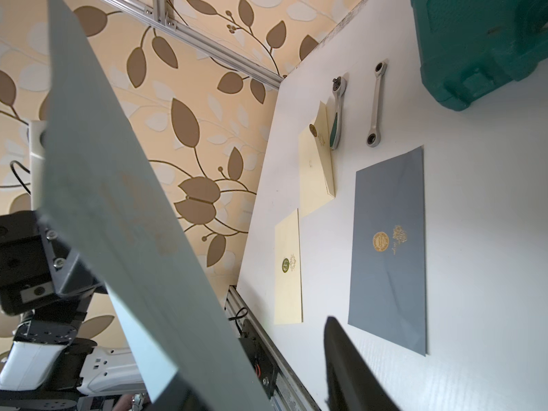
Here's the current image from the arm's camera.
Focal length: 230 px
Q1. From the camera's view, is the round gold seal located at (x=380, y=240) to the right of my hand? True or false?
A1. true

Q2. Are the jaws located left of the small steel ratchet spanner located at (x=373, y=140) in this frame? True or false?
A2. true

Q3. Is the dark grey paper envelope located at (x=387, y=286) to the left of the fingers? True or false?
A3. false

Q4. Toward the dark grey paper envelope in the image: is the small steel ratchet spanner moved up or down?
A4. down

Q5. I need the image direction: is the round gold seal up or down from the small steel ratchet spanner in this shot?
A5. down

